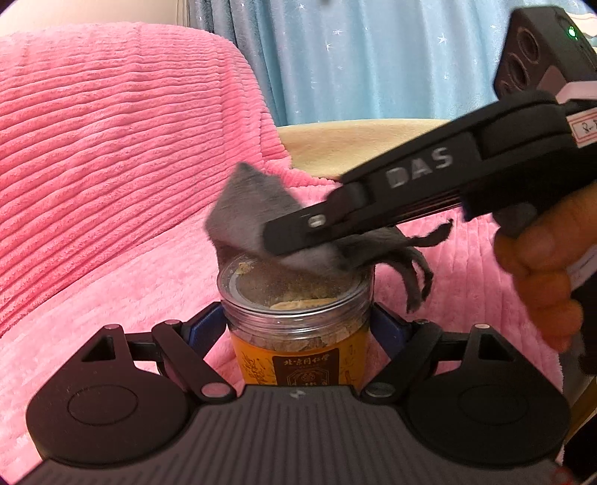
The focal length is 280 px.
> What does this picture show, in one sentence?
It shows a hand-held black device marked "DAS" with a grey cloth-like item by its tip above a clear, labelled jar on a pink blanket, seen from a second black gripper.
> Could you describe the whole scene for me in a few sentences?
A clear jar with an orange and black label sits on a ribbed pink blanket, with black gripper jaws at the bottom of the view on either side of it. A hand on the right holds a black device marked "DAS", and a dark grey cloth-like item with stringy ends is over the jar. Behind them are a light wooden edge and a pale blue curtain with a star pattern.
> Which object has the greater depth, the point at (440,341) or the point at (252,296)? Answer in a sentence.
Depth comparison of the point at (440,341) and the point at (252,296): the farther is the point at (252,296).
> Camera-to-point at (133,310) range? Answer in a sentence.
Seen from the camera, the point at (133,310) lies at a depth of 28.3 cm.
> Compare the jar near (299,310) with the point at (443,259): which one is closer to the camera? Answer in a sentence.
Of the jar near (299,310) and the point at (443,259), the one in front from the camera's view is the jar near (299,310).
